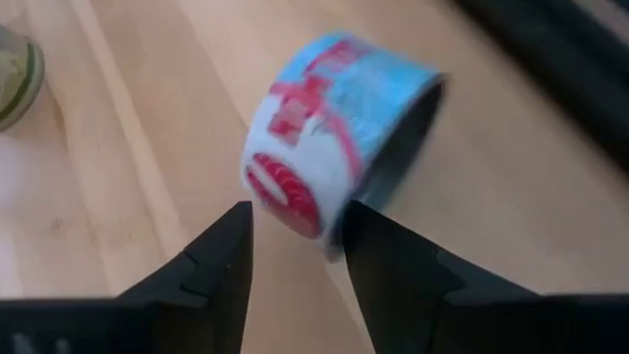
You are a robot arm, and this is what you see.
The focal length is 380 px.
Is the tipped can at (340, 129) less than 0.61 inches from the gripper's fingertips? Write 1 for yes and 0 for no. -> 0
